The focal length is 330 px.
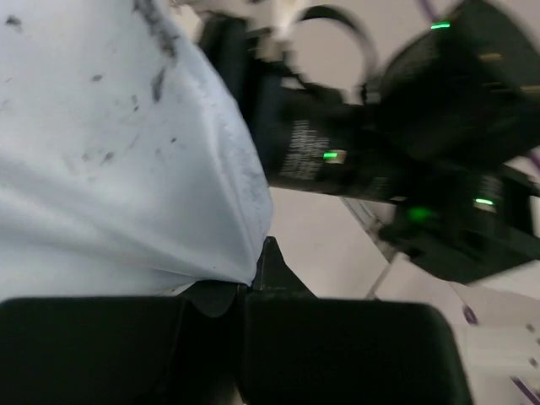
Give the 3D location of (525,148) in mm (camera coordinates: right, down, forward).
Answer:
(116, -26, 149)

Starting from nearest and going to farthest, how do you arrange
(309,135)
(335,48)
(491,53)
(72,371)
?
(72,371)
(491,53)
(309,135)
(335,48)

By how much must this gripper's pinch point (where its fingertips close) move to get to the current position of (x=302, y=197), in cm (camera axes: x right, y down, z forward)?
(7.0, -3.4, 50.6)

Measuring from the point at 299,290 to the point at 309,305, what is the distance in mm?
52

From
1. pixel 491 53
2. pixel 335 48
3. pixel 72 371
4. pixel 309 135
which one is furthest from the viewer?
pixel 335 48

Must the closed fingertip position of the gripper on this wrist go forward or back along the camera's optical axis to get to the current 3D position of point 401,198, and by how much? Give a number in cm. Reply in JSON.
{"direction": "forward", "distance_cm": 5.1}

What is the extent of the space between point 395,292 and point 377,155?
0.571 meters

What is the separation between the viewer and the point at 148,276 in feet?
0.386

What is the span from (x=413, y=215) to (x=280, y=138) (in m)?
0.091

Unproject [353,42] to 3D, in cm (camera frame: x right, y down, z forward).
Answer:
(15.3, -29.6, 59.9)

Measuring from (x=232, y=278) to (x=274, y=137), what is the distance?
0.086m

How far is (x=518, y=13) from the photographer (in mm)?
436

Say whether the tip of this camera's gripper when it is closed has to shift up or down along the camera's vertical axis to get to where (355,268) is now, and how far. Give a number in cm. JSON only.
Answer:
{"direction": "down", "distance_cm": 10.8}

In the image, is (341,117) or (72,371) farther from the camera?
(341,117)

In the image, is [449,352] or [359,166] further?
[359,166]

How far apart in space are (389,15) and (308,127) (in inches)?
19.24

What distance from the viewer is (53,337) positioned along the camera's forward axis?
3.2 cm

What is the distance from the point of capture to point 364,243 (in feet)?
2.267

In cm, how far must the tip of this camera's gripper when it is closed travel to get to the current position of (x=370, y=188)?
8.3

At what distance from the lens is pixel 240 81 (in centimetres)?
14.4

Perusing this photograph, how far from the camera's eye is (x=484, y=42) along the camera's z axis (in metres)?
0.121

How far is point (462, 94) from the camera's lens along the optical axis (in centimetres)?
13.2

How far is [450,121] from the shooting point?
14.4 centimetres

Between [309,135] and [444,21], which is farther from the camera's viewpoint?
[309,135]

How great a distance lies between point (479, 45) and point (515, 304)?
750 mm

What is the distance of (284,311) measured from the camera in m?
0.033

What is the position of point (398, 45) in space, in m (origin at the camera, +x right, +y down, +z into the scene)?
(0.215, -0.268, 0.549)
